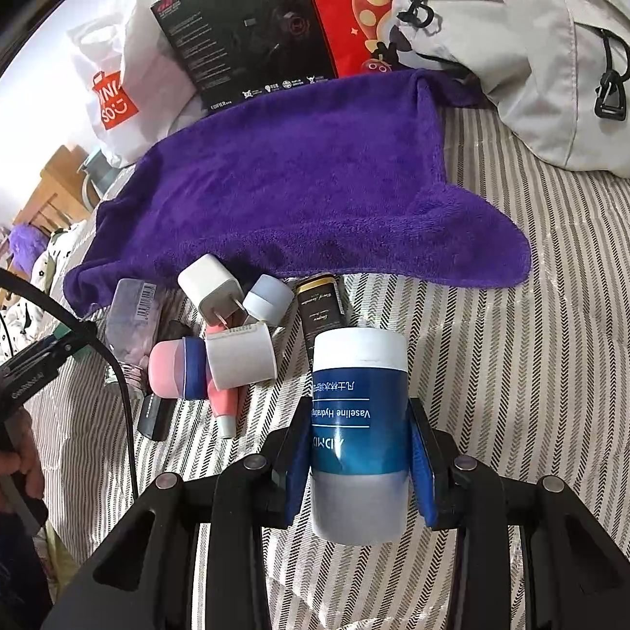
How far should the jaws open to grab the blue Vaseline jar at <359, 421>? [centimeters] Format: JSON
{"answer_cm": 3.4}
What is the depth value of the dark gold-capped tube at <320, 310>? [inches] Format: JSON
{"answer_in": 5.9}
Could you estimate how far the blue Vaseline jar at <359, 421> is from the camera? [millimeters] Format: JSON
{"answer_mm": 91}
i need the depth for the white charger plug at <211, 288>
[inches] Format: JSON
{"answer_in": 5.5}
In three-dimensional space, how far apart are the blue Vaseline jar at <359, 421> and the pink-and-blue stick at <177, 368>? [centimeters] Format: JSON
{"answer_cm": 11.2}
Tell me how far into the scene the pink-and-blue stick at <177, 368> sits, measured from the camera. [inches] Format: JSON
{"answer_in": 5.5}
